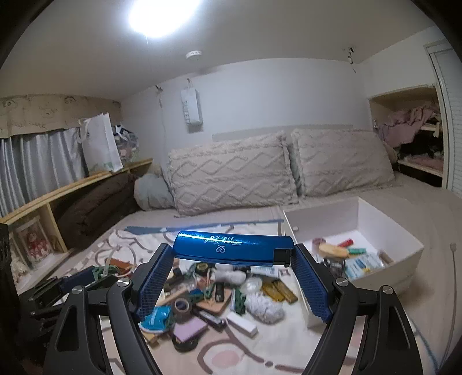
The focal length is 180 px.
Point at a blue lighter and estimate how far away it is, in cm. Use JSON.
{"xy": [231, 246], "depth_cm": 11.0}
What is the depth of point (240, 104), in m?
1.213
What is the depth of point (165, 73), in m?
1.046
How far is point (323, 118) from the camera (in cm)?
117.3
